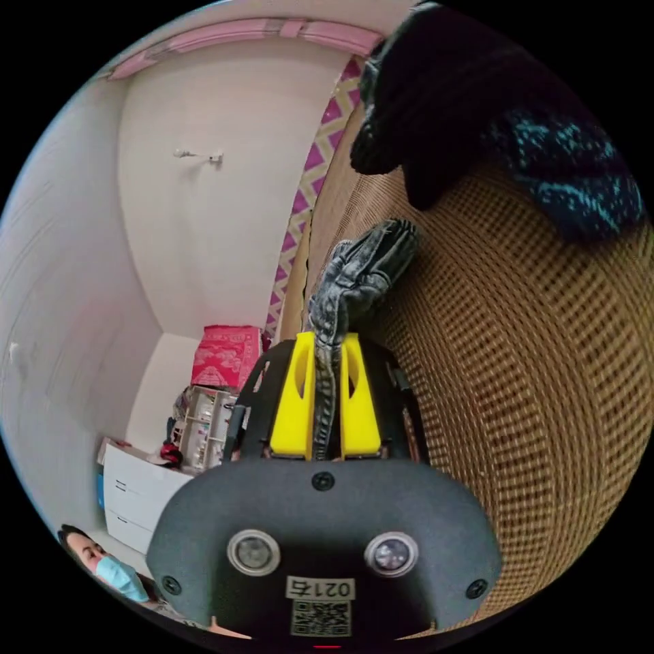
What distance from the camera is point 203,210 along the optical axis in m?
1.48

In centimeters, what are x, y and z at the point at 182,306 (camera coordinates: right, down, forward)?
(-238.0, -43.6, 254.3)

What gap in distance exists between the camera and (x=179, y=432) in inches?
86.70

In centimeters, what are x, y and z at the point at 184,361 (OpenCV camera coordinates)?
(-268.3, 51.1, 294.1)

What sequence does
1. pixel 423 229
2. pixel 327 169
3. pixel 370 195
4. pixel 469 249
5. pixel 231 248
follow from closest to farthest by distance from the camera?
pixel 469 249, pixel 423 229, pixel 370 195, pixel 327 169, pixel 231 248

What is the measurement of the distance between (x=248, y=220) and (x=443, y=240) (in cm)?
202.1

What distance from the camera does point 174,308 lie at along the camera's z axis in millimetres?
2561

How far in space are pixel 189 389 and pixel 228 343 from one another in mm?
1027

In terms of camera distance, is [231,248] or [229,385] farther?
[229,385]

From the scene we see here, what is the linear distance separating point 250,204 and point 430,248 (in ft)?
6.35

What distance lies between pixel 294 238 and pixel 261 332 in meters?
1.81

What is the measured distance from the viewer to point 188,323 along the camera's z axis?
289.6 centimetres

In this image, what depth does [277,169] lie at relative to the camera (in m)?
1.28

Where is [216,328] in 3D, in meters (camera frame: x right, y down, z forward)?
(-1.953, -0.094, 2.962)

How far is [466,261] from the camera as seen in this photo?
17.6 centimetres

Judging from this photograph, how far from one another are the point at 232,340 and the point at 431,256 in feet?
10.51

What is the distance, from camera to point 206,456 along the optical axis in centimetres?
221.9

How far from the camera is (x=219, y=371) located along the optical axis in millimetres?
2665

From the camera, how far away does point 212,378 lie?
2.60 metres

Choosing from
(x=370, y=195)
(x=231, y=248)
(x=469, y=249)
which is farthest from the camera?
(x=231, y=248)

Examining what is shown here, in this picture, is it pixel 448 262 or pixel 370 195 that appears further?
pixel 370 195

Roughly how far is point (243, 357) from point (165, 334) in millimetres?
2032

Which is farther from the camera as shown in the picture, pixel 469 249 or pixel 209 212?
pixel 209 212
